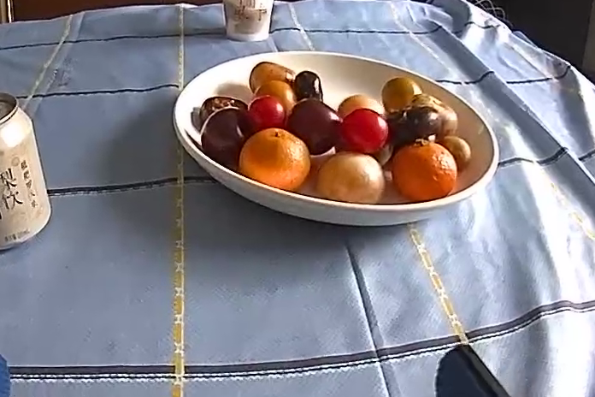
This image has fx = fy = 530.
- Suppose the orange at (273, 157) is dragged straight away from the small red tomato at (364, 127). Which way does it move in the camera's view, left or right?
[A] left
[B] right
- [A]
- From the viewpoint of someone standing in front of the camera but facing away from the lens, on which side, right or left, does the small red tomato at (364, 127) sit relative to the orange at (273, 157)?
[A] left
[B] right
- [B]
